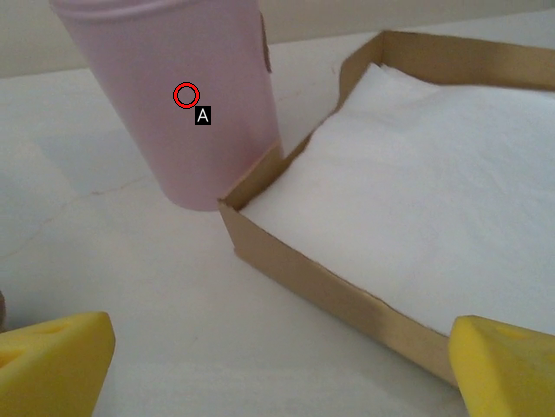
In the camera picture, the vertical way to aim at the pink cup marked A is up.
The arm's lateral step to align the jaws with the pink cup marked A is 51 mm to the left.
